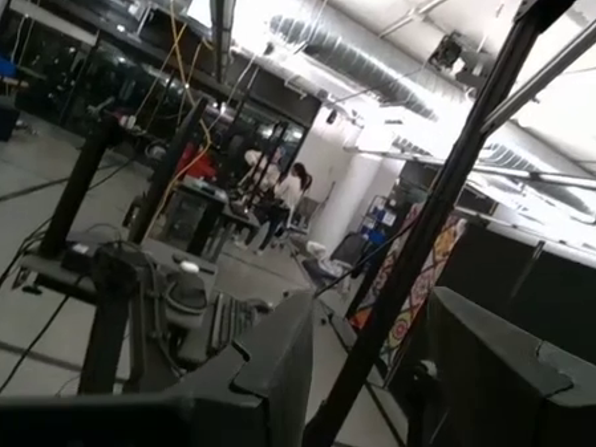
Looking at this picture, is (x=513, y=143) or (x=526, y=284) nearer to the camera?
(x=526, y=284)

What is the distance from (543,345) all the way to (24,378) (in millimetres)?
2733

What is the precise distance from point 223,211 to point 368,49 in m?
2.686

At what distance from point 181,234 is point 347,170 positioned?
292.3 centimetres

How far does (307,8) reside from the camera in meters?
4.683

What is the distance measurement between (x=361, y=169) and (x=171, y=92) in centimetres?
270.1

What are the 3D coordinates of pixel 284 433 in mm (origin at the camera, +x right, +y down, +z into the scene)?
(-2, 34, 70)

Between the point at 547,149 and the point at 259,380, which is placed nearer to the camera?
the point at 259,380

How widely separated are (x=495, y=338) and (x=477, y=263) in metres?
3.893

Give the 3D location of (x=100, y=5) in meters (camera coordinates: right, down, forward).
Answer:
(-2.494, -2.759, 5.627)

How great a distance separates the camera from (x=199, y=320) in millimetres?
1208

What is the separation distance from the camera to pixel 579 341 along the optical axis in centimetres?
251.1

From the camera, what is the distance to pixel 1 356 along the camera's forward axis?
2333mm

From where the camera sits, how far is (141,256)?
674mm

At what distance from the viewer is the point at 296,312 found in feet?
0.295

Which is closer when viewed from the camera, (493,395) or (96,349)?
(493,395)

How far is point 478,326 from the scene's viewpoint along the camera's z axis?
0.079 meters

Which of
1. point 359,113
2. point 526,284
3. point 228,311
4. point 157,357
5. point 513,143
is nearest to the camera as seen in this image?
point 157,357

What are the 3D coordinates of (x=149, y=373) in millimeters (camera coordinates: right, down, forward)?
(-188, 191, 560)

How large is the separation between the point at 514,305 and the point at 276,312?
347.2 centimetres

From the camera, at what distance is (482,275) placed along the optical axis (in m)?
3.530

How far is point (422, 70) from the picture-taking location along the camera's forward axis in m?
4.918

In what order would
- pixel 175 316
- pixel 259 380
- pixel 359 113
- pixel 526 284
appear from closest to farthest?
pixel 259 380 → pixel 175 316 → pixel 526 284 → pixel 359 113
